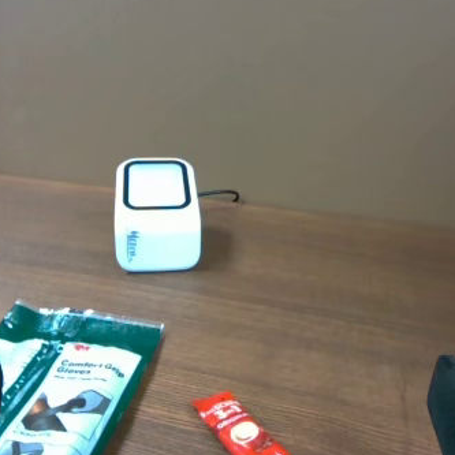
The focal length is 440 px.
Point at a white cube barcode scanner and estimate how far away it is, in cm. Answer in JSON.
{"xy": [157, 220], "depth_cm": 45.0}
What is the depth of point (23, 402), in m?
0.29
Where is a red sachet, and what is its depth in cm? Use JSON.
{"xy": [242, 435], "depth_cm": 28.3}
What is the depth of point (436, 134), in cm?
54.7
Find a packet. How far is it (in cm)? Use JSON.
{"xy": [75, 353], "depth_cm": 33.5}
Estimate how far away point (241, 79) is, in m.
0.57
